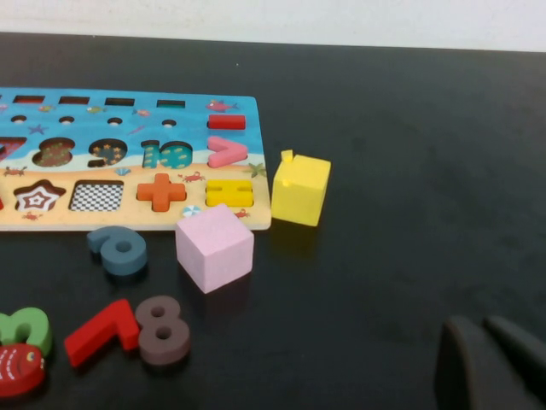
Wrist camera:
**Checking: how far is the surface at (24, 235) from the surface at (239, 156)?**
15.0 cm

**How far is the surface at (77, 295) from where the picture was taken?**
26.9 cm

**does the surface at (299, 231) sit closer to the lens than the surface at (239, 156) does
(yes/no)**
yes

